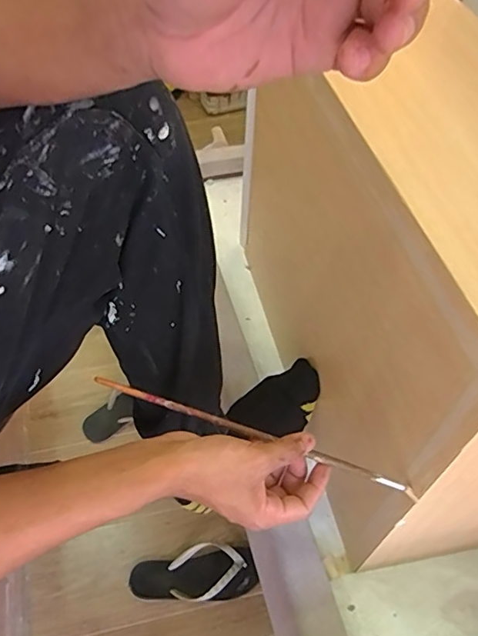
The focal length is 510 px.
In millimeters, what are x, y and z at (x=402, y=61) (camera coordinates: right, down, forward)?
(146, -226, 522)

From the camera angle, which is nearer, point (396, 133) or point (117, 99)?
point (117, 99)

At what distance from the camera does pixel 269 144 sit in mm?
724

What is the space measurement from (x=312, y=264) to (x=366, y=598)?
401 mm

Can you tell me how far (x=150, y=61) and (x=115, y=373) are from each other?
3.184 ft

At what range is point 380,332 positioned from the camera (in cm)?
45.4

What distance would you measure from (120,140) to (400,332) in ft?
0.861

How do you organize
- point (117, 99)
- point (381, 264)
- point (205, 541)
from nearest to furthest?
point (117, 99) < point (381, 264) < point (205, 541)

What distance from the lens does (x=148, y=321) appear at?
48.3 cm

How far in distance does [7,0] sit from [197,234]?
0.215 metres

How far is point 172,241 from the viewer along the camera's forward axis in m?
0.470

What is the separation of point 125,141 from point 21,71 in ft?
0.297

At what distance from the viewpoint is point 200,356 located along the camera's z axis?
1.729 ft

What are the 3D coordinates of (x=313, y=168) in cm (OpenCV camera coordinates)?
(7.4, -14.7, 56.3)

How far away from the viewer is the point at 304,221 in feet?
2.021

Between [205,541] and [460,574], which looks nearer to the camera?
[460,574]

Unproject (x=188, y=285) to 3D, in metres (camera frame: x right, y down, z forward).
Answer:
(-0.048, -0.028, 0.489)

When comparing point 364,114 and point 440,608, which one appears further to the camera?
point 440,608

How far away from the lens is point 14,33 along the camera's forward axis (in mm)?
328

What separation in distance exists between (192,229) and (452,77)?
0.266 metres

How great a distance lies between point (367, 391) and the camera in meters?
0.505

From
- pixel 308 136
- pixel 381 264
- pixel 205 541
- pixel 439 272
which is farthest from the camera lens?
pixel 205 541

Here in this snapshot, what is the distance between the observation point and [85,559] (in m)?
0.901
